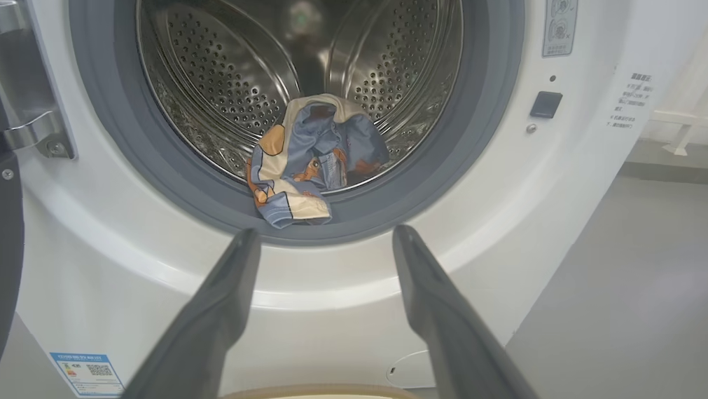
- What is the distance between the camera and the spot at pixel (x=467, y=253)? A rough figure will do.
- 0.37 m
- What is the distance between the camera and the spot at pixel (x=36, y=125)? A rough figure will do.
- 0.22 m
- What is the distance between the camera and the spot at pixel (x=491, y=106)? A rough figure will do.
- 0.29 m
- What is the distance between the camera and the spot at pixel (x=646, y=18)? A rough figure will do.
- 0.25 m
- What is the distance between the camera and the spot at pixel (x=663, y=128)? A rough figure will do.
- 1.48 m
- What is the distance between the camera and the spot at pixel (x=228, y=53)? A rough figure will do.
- 0.58 m
